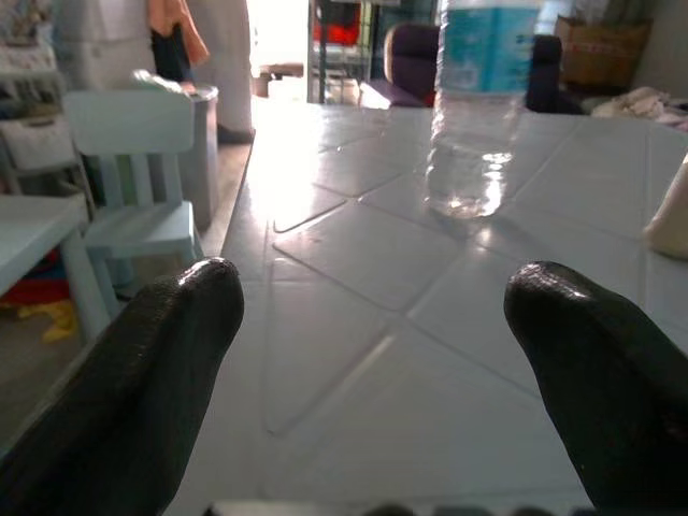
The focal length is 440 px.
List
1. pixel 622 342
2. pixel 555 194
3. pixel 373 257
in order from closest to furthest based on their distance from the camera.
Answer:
pixel 622 342 → pixel 373 257 → pixel 555 194

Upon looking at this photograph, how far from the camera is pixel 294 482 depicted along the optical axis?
0.474 feet

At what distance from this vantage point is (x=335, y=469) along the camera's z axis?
150 millimetres

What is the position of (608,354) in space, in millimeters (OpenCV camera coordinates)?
(41, 15, 68)

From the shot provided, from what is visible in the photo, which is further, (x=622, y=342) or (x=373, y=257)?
(x=373, y=257)

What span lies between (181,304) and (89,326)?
1.125 metres

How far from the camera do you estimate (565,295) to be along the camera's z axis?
0.083 meters

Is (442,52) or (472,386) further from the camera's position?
(442,52)

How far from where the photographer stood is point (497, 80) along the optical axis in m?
0.304

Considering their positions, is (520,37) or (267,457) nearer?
(267,457)

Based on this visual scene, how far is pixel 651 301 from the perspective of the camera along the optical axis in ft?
0.856

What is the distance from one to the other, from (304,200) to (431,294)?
16.2 cm

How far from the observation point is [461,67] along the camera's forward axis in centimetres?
30.0

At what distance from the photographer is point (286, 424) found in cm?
16.5

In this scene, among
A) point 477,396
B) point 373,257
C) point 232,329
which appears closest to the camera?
point 232,329

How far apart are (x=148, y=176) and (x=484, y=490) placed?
1366 mm

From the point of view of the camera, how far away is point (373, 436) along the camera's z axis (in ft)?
0.535

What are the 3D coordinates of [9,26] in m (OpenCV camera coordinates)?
(-0.914, -0.621, 1.171)

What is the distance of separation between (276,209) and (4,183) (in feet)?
4.505

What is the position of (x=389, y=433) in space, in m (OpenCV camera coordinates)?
(0.015, 0.066, 0.164)

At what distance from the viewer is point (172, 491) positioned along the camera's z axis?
0.070 metres

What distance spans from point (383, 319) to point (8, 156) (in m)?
1.499

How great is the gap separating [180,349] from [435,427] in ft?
0.414
